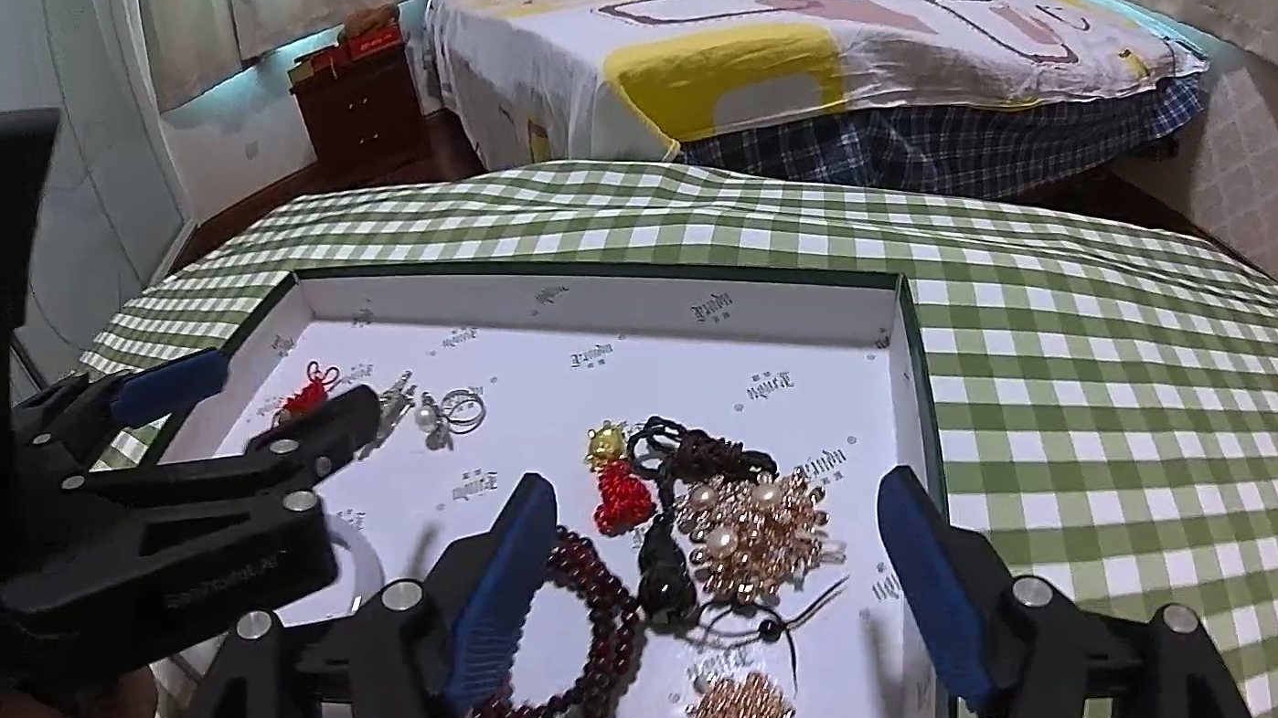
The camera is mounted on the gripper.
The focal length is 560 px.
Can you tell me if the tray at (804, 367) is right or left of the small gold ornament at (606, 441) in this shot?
Right

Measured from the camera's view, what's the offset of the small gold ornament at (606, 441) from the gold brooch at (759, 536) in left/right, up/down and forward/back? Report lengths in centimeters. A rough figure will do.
5 cm left, then 2 cm up, then 4 cm forward

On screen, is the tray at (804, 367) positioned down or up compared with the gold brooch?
Up

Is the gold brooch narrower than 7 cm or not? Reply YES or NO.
YES

